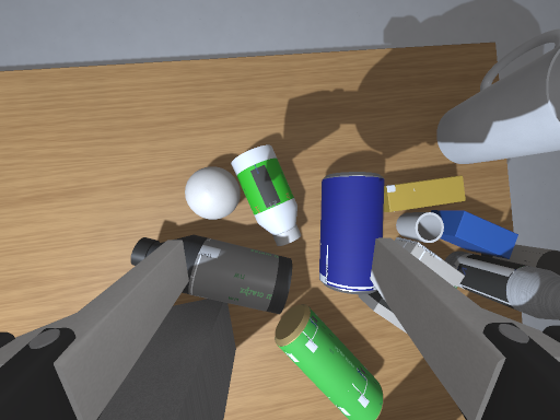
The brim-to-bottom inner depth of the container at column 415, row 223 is 1.3 inches.
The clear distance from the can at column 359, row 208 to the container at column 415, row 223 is 1.7 inches.
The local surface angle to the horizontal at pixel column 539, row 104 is 89°.
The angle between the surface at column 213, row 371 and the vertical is 0°.
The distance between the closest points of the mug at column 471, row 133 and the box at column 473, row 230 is 2.7 inches.
